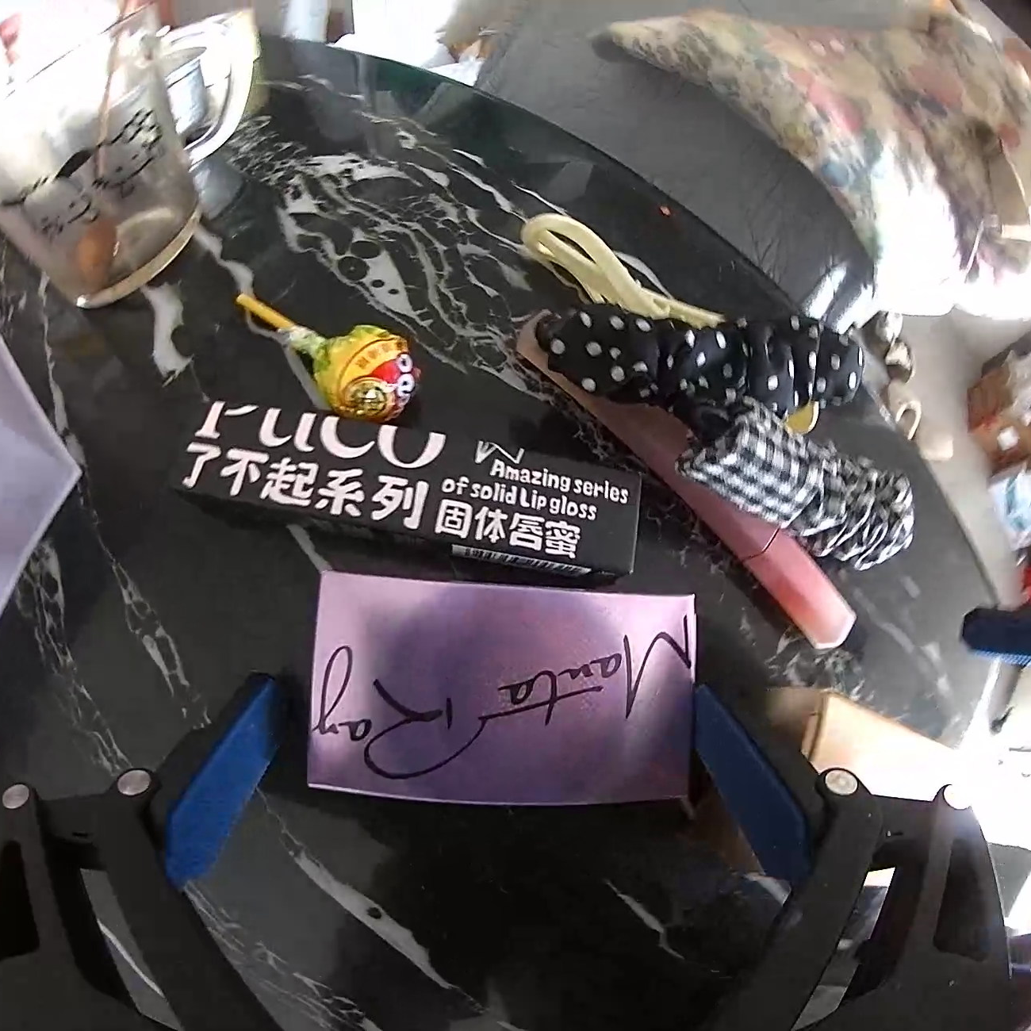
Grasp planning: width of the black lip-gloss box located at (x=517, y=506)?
That'd be about 0.025 m.
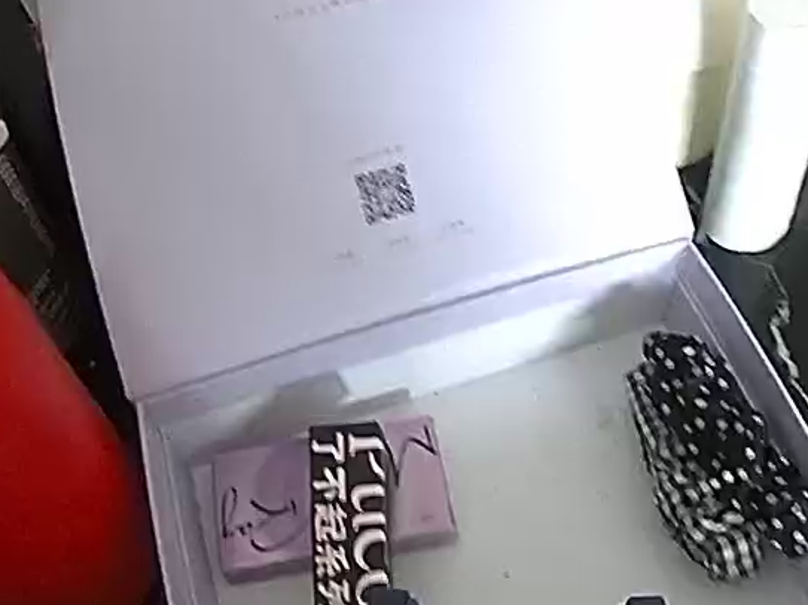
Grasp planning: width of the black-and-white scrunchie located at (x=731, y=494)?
That'd be about 0.048 m.
